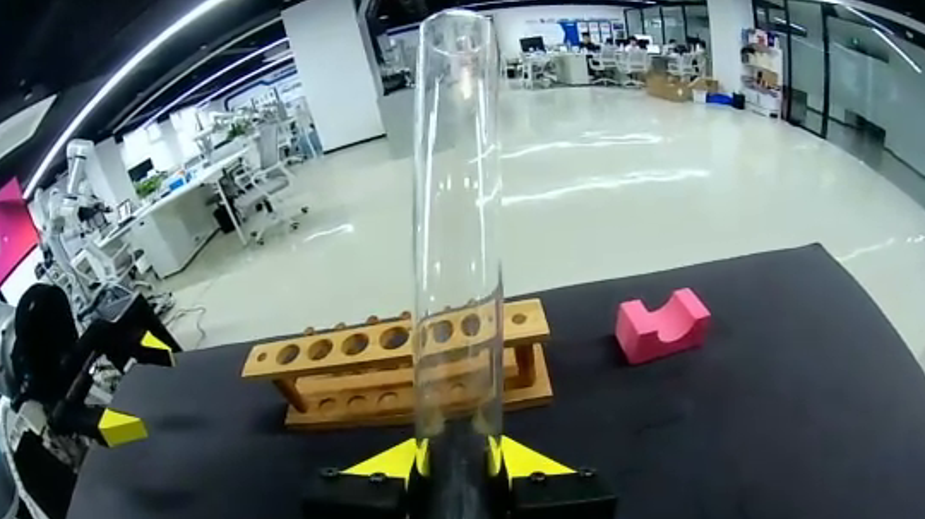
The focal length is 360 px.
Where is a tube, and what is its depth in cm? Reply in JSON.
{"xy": [459, 274], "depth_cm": 8.2}
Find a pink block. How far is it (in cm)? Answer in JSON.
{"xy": [650, 334], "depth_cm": 27.0}
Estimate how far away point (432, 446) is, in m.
0.088
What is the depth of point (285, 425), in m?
0.295
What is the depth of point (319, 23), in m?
3.324
